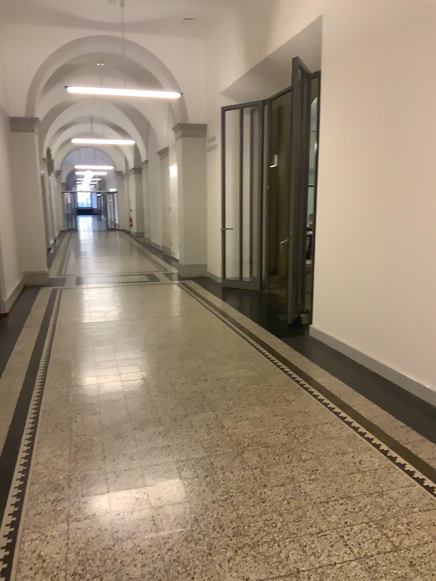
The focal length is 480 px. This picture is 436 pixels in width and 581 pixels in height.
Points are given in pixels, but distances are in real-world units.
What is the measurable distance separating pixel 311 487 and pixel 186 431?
0.96m

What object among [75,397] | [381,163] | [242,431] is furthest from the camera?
[381,163]

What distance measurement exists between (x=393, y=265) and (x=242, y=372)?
1.57 metres

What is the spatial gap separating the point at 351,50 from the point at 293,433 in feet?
11.5

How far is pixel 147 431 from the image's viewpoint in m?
3.22

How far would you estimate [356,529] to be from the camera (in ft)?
7.40

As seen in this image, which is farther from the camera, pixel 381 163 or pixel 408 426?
pixel 381 163

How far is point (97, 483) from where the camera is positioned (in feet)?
8.60

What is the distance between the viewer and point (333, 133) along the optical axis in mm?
4840

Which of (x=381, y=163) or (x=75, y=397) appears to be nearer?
(x=75, y=397)

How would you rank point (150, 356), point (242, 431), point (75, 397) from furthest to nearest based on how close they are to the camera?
point (150, 356) → point (75, 397) → point (242, 431)

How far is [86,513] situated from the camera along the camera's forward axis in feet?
7.77

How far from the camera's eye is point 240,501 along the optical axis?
247cm

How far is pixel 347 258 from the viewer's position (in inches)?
186

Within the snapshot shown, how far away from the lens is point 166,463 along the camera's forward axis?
2.84m

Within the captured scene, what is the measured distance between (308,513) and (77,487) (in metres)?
1.22

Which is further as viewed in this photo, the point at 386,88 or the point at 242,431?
the point at 386,88

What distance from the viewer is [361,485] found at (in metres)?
2.59

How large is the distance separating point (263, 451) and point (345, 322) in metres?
2.22

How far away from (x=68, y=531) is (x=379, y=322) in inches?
118

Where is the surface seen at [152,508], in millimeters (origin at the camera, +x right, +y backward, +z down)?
(-324, -2410, 1120)

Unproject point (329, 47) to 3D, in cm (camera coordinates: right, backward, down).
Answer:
(114, -489, -240)

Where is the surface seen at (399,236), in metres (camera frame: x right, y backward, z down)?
(1.47, -3.89, -0.39)
